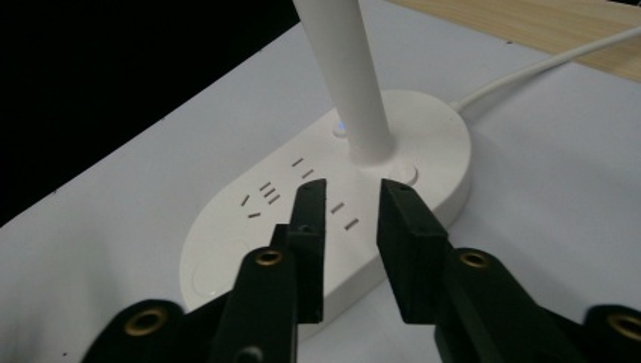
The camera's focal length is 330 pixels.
white lamp pole in frame:
Yes
viewer distance to the small round button at column 404, row 173 (m):
0.170
pixel column 82, row 197 distance from viewpoint (m):
0.312
